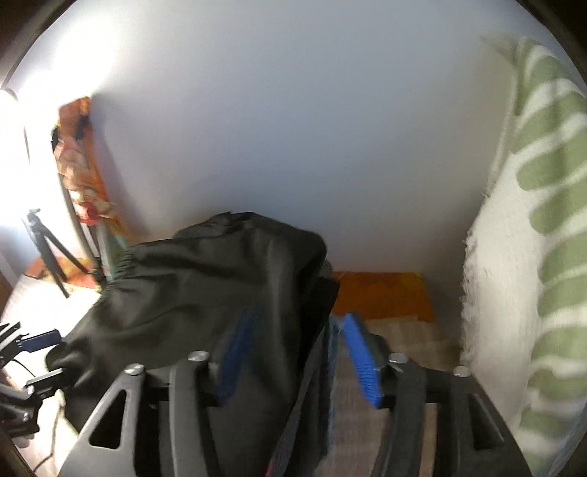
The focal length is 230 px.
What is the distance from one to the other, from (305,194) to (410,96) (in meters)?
0.138

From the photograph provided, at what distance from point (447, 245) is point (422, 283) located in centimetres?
7.9

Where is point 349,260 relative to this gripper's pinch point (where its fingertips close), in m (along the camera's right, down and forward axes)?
(0.067, -0.028, 0.149)

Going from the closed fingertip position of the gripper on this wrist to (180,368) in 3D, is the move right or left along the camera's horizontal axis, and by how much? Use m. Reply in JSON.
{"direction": "left", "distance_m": 0.042}

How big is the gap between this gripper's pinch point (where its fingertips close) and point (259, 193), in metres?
0.134

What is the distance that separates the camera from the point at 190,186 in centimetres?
20.9

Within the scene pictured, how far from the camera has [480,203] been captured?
0.644 ft

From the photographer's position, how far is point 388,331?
0.253m

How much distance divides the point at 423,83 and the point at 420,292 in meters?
0.272

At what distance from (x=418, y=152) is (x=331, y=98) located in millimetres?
94

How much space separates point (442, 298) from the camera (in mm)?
299

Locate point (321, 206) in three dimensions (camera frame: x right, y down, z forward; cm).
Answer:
(2.6, -4.8, 22.3)

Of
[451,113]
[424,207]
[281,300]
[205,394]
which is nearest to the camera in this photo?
[205,394]

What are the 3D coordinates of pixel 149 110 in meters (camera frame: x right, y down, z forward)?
(-0.138, -0.136, 0.147)

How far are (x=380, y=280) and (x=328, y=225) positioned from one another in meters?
0.131

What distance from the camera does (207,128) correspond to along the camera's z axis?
0.167 m

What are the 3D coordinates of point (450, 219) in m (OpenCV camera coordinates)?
(0.183, -0.041, 0.219)

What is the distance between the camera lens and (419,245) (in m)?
0.251

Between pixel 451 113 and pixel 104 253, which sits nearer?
pixel 451 113

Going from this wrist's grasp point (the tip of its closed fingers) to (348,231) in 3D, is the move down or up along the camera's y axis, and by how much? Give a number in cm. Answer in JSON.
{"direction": "up", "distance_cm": 6.2}

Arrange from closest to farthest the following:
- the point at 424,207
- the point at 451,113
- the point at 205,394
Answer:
the point at 205,394, the point at 451,113, the point at 424,207

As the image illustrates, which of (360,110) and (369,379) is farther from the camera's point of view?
(360,110)

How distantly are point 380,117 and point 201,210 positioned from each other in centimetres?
20.2

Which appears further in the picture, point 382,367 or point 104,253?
point 104,253

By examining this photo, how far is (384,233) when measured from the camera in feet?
0.798

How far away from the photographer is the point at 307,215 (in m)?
0.232

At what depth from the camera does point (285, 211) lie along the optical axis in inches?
8.98
